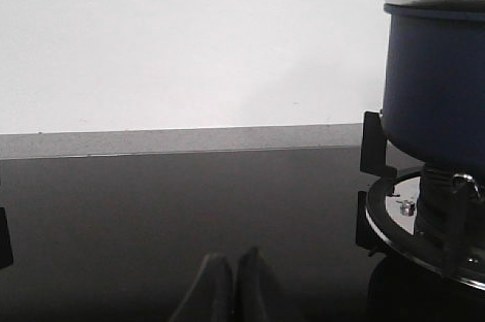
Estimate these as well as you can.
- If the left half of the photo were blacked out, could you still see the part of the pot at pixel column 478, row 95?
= yes
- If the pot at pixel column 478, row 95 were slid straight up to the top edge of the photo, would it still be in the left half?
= no
